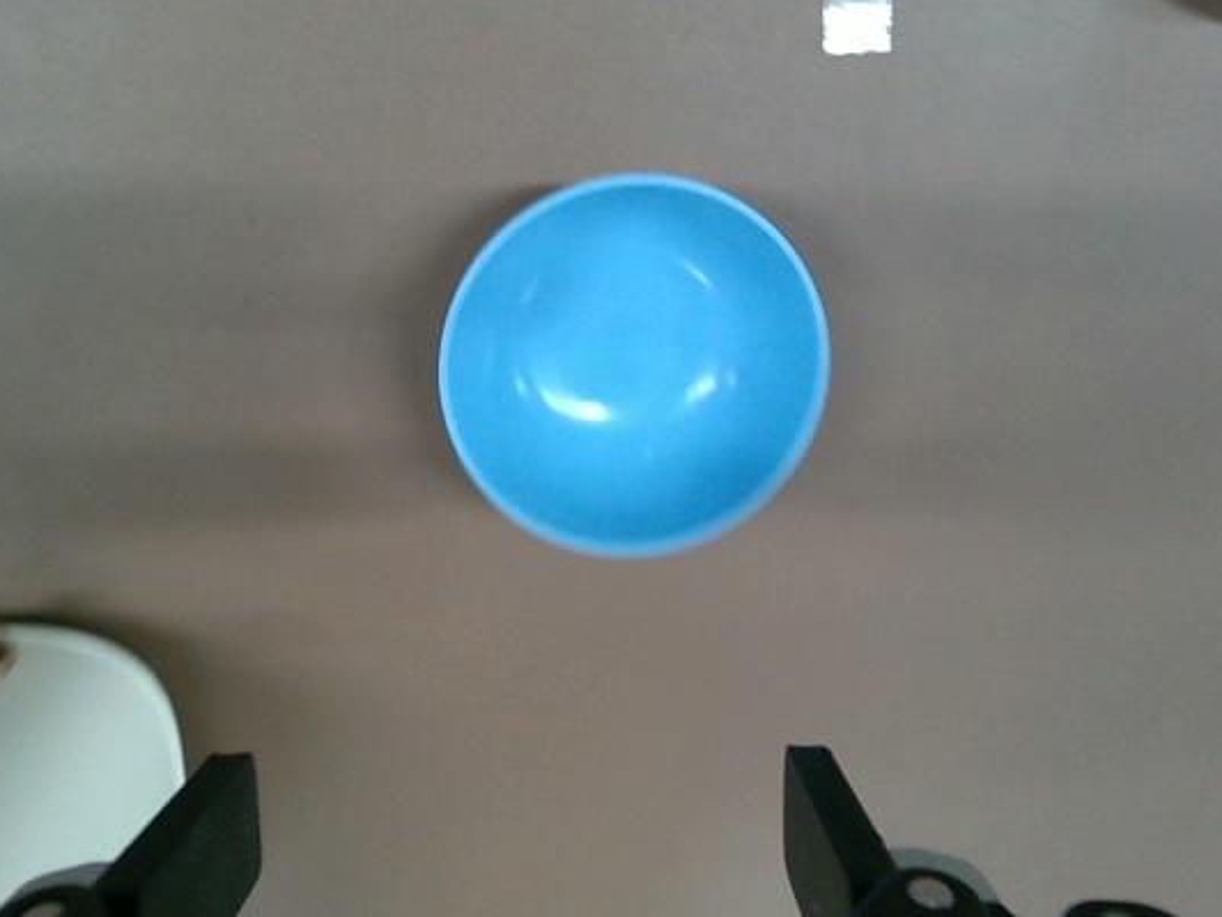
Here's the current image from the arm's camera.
**What's the glossy sky-blue bowl's width in cm? Roughly is fine.**
Somewhere near 14 cm.

